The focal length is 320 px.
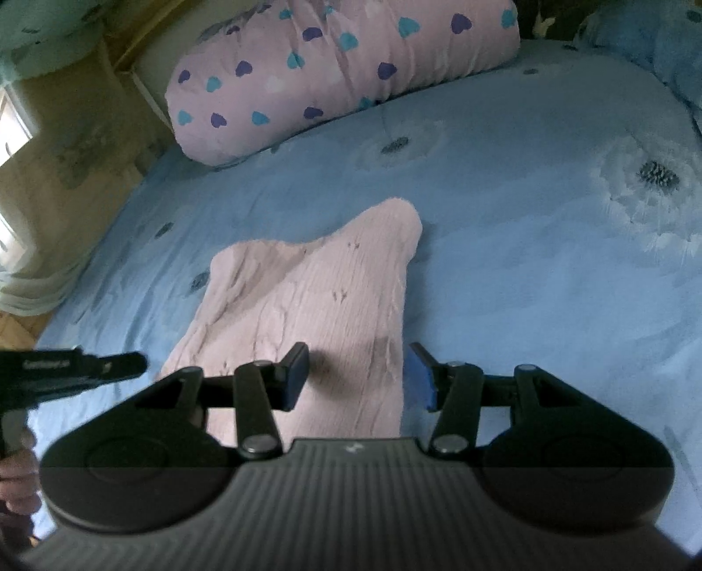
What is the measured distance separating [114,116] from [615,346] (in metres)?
1.64

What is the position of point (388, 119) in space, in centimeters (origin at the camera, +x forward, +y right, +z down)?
(58.2, 6.3, -28.8)

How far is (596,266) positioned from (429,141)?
32.7 cm

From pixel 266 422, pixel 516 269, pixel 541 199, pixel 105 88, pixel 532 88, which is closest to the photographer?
pixel 266 422

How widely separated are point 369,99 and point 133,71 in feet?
4.27

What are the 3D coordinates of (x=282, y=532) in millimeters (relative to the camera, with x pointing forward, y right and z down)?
(34, -10, 38)

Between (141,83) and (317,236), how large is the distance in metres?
1.48

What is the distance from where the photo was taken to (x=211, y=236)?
1.778 ft

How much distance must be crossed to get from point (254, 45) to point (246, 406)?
2.489ft

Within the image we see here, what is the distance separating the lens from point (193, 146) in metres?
0.73

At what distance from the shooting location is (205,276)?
1.460ft

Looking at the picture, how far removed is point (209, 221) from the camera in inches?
23.39

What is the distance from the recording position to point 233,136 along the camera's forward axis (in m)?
0.70

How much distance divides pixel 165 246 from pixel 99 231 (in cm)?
65.0

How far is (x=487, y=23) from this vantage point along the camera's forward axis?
46.1 cm

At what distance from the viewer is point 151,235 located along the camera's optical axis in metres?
0.74

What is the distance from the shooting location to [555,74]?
18.14 inches

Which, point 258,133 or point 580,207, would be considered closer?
point 580,207

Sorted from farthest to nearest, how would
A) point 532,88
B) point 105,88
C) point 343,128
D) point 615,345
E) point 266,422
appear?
1. point 105,88
2. point 343,128
3. point 532,88
4. point 615,345
5. point 266,422

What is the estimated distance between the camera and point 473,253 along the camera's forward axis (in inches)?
10.62

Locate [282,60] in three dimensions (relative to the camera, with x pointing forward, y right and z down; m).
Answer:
(0.572, -0.155, -0.437)

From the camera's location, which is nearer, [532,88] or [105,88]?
[532,88]

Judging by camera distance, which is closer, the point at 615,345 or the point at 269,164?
the point at 615,345
